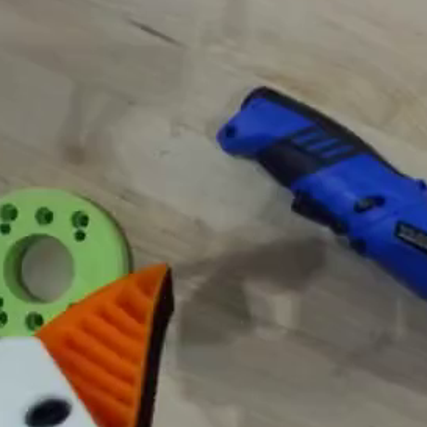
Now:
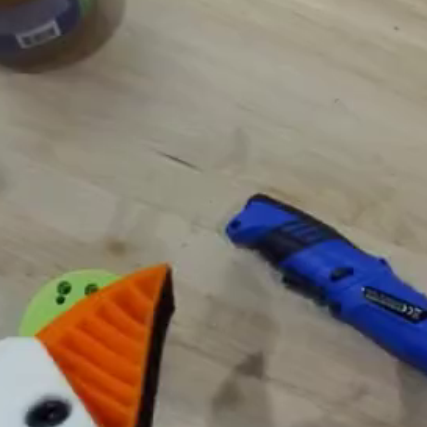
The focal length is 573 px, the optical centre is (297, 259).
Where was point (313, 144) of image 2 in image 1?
[336, 12]
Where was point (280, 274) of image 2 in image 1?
[290, 196]
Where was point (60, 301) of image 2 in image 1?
[5, 230]
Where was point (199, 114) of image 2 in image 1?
out of view
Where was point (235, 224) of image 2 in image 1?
[231, 130]
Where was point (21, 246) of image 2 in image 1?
out of view
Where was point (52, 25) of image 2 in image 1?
out of view
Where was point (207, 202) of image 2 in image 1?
[192, 93]
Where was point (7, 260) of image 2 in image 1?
out of view
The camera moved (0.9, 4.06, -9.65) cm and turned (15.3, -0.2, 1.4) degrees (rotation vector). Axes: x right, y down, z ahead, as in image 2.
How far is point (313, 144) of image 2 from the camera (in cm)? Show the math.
Same point in image 1: (336, 12)
Lens distortion: small
Corrected for the turn = (336, 12) rotated by (-15.3, 0.2, -1.4) degrees = (331, 177)
Parallax in y = 177 - 144 = 33 px
Pixels from centre = 177 - 259 = -82 px
Depth = (focal length × move down - pixels from centre × move ahead) / parallax = (573 × 4.06 - (-82) × (-9.65)) / 33 = (2326.38 - 791.3) / 33 = 1535.08 / 33 = 46.5 cm
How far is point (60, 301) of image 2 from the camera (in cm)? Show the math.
Same point in image 1: (5, 230)
Lens distortion: small
Corrected for the turn = (5, 230) rotated by (-15.3, 0.2, -1.4) degrees = (2, 392)
Parallax in y = 392 - 301 = 91 px
Pixels from centre = 392 - 259 = 133 px
Depth = (focal length × move down - pixels from centre × move ahead) / parallax = (573 × 4.06 - 133 × (-9.65)) / 91 = (2326.38 - (-1283.45)) / 91 = 3609.83 / 91 = 39.7 cm
